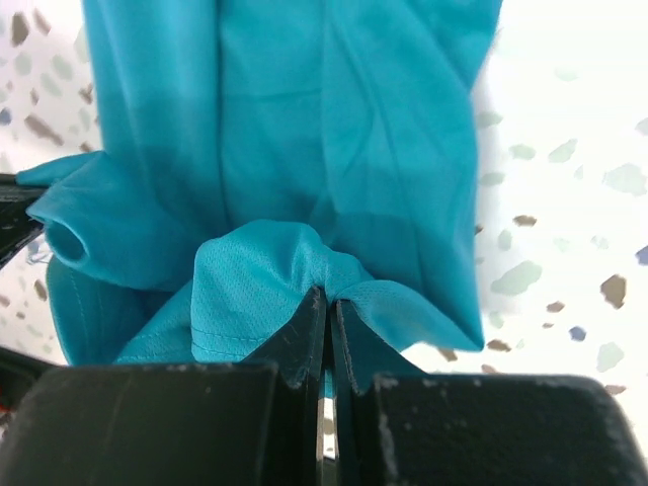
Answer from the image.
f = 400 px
Q: how far away is the surface at (596, 235) from the camera in this shot
Report lengths in centimetres.
A: 19.3
Q: how far away is the surface at (497, 340) from the camera in this shot
Report lengths in centimetres.
A: 23.4
Q: how far away is the surface at (484, 304) from the camera in this shot
Report lengths in centimetres.
A: 22.7
Q: how far away is the surface at (347, 114) from the camera in this shot
Report lengths in centimetres.
A: 19.0
Q: how far away is the surface at (225, 143) from the camera in this shot
Report lengths in centimetres.
A: 22.3
Q: how far away is the surface at (258, 117) from the camera in this shot
Report lengths in centimetres.
A: 21.2
Q: Find the depth of the surface at (108, 315). Report lengths in centimetres.
A: 17.2
